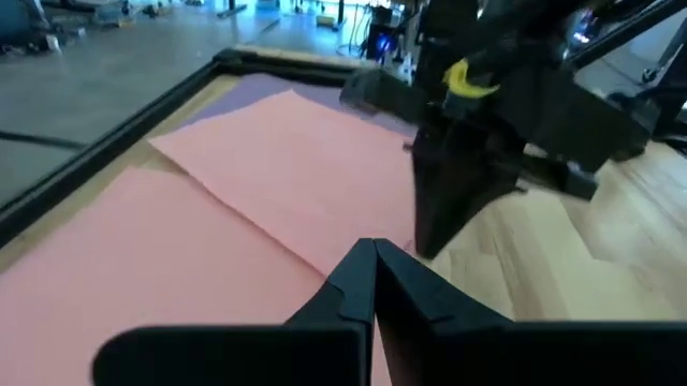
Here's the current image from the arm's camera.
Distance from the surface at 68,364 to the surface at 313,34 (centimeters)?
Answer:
405.0 centimetres.
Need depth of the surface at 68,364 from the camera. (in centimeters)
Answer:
20.9 centimetres.
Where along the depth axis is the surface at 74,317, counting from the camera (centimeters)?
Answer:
23.1 centimetres.
